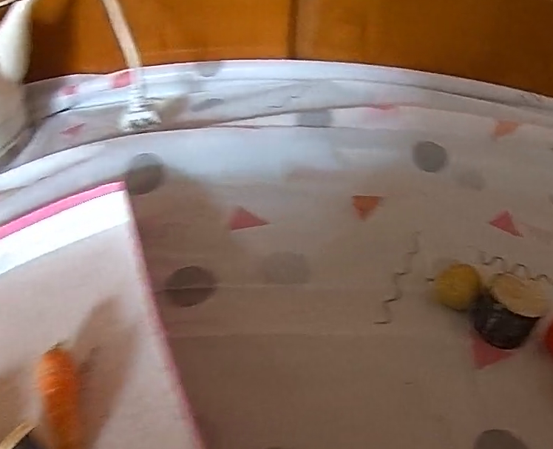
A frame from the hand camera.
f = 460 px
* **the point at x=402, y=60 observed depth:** 0.458 meters
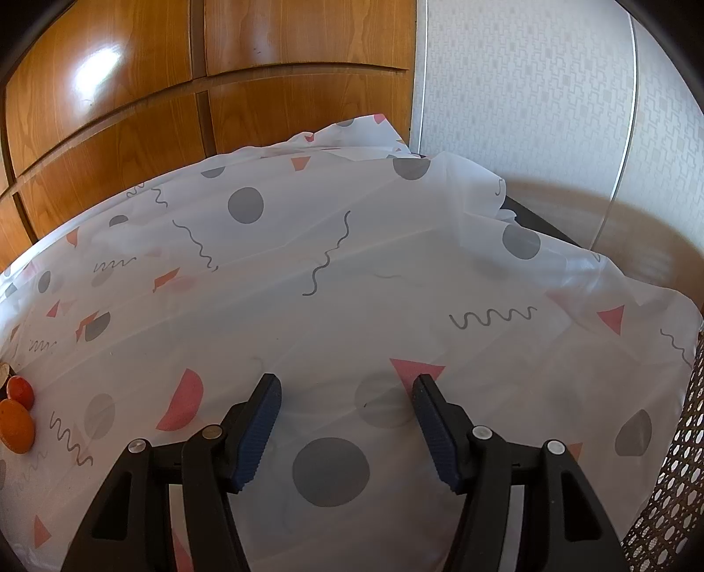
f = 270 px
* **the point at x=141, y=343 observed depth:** 0.137 meters
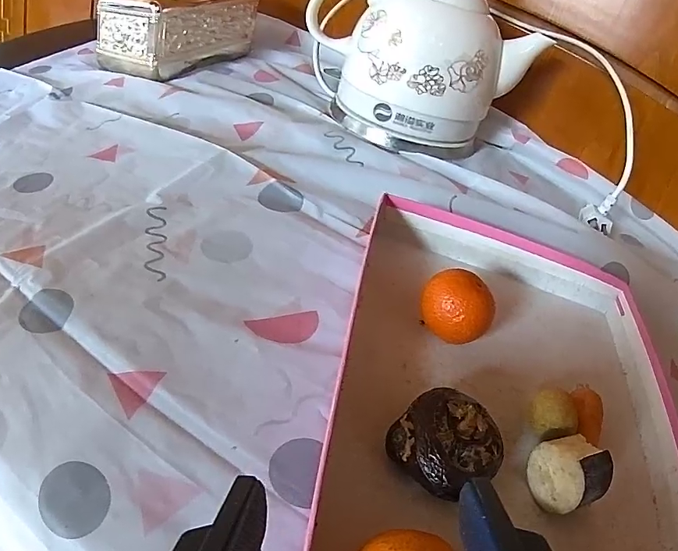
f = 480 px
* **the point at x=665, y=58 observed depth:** 0.388 meters
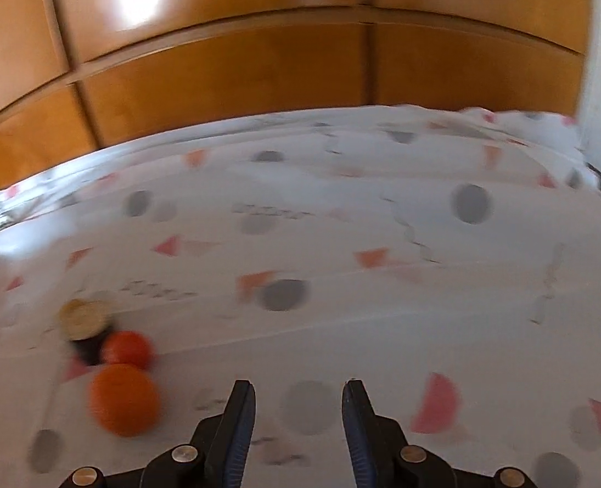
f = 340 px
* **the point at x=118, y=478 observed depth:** 0.060 meters
